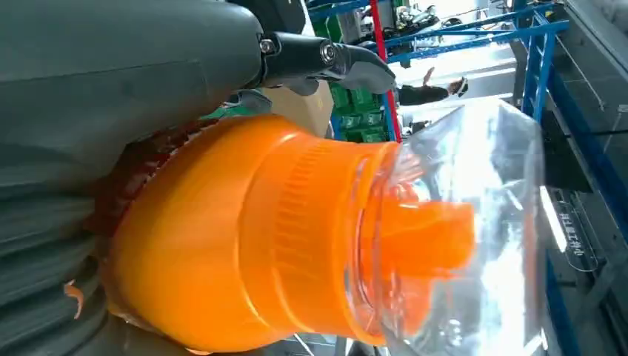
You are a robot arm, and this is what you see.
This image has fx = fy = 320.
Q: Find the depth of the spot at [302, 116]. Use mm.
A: 892 mm from the camera.
